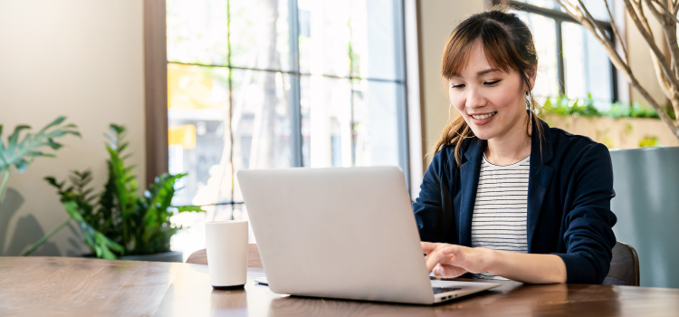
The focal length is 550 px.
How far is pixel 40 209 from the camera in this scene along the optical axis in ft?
8.54

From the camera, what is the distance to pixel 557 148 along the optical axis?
129cm

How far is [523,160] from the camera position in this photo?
138 centimetres

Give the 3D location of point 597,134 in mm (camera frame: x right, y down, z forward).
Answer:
(2482, -231, 5285)

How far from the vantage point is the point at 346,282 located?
30.4 inches

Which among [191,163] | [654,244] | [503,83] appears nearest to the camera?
[503,83]

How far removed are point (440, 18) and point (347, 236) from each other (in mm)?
3910

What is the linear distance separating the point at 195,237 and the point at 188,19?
131 cm

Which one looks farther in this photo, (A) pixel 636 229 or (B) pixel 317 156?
(B) pixel 317 156

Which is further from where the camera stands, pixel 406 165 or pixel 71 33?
pixel 406 165

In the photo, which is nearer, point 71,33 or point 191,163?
point 71,33

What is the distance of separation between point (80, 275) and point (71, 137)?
5.96 ft

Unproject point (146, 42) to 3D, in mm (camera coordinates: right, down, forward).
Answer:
(-1047, -630, 2971)

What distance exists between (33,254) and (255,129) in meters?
1.53

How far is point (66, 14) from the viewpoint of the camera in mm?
2723

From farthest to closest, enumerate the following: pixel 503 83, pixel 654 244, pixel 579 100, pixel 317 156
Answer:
pixel 579 100
pixel 317 156
pixel 654 244
pixel 503 83

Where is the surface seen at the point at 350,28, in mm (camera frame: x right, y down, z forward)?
(85, -979, 4133)

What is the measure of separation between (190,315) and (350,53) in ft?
11.7

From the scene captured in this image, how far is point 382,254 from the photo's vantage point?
722 mm

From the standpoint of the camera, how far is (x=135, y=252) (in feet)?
8.27

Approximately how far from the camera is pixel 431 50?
14.2 ft

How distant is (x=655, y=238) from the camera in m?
1.83

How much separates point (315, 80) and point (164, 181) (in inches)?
64.3
